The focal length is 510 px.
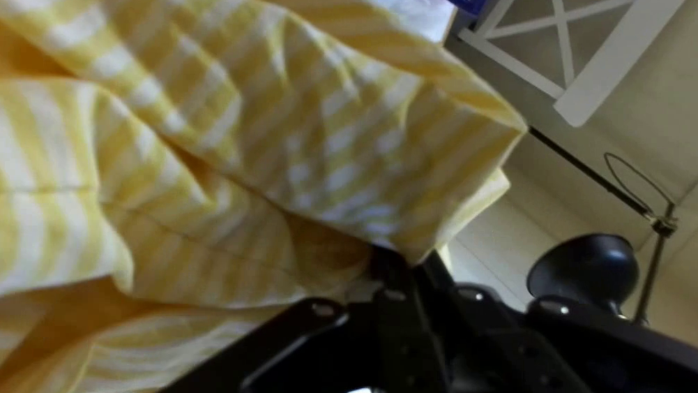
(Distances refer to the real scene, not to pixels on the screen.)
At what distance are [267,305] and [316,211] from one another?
0.032 metres

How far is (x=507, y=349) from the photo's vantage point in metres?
0.100

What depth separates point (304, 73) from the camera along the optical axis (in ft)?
0.425

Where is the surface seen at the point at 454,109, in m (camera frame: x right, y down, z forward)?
(0.026, -0.021, 0.130)

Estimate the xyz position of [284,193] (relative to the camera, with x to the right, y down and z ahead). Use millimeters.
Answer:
(-17, -1, 136)

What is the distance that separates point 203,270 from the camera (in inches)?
5.30

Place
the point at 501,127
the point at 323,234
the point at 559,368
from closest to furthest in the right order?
the point at 559,368
the point at 501,127
the point at 323,234

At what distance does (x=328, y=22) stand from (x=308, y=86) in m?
0.023

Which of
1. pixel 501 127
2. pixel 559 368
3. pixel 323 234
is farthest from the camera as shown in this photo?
pixel 323 234

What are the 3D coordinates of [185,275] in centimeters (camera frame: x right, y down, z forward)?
(-4.3, 2.1, 13.2)

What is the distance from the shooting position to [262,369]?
3.82 inches

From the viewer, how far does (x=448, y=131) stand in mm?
131

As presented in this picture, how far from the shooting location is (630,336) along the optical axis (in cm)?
11.2

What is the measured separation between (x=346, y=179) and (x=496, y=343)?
5.6 cm

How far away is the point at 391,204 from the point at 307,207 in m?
0.022

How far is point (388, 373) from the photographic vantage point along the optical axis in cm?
9.2

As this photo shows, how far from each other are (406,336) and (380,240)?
0.041 metres

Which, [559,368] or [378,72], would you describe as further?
[378,72]

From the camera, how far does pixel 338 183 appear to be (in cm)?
13.6

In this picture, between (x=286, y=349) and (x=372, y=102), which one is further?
(x=372, y=102)

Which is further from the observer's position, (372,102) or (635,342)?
(372,102)

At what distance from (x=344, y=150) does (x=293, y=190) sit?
17 millimetres

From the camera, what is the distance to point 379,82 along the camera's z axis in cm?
13.0
